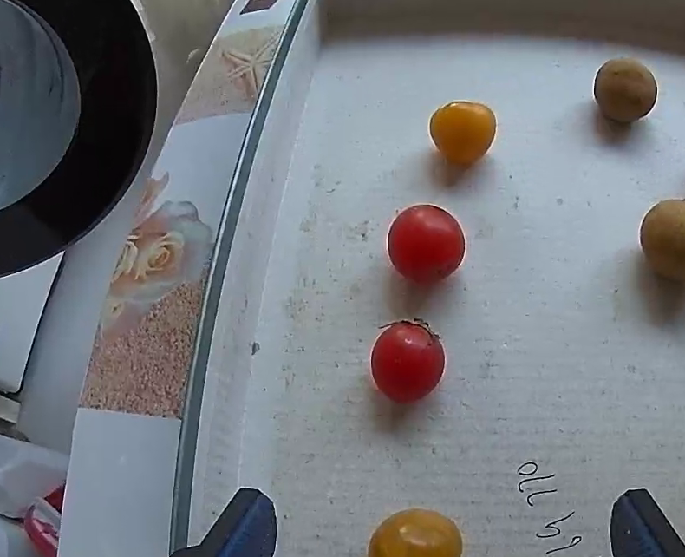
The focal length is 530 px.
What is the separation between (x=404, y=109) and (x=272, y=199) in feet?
0.204

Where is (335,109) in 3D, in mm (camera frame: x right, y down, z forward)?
(-4, -67, 206)

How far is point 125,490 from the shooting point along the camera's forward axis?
155 mm

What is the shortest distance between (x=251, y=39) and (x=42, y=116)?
46.6 centimetres

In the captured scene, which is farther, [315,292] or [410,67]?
[410,67]

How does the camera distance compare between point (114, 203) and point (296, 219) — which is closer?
point (296, 219)

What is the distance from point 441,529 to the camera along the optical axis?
0.117m

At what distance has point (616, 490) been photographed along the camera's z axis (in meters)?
0.121

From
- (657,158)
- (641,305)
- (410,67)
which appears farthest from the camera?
(410,67)

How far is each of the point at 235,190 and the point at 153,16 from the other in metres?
1.122

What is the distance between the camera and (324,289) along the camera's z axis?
168 millimetres

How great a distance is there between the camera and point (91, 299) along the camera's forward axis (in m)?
0.879

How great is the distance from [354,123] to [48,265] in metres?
0.854

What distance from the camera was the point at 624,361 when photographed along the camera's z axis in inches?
5.38

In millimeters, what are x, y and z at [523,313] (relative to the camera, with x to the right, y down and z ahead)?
(53, 10, 150)

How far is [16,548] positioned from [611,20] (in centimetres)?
78.7

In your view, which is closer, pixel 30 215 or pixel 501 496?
pixel 501 496

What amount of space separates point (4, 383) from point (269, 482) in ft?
2.781

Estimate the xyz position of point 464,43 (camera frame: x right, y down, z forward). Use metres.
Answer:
(0.048, -0.103, 0.212)

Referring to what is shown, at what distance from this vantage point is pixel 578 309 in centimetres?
14.7

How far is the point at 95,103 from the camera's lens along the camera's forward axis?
50.5cm

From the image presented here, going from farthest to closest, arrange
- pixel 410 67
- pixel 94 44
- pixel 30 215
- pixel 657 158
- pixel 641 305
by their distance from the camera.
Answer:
pixel 30 215 > pixel 94 44 > pixel 410 67 > pixel 657 158 > pixel 641 305

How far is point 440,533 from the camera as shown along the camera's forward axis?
11.7cm
